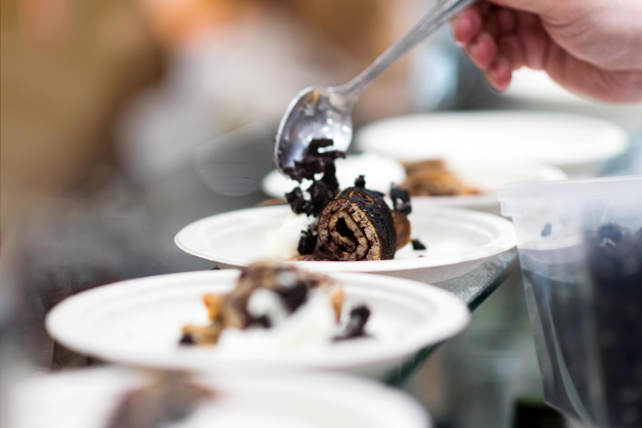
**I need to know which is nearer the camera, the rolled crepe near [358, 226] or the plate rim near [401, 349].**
the plate rim

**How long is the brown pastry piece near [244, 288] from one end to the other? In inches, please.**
roughly 2.4 in

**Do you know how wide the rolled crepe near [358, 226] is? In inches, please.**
roughly 1.6 in

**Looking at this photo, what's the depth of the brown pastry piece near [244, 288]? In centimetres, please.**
roughly 36.2 cm

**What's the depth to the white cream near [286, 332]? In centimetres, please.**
roughly 35.1 cm

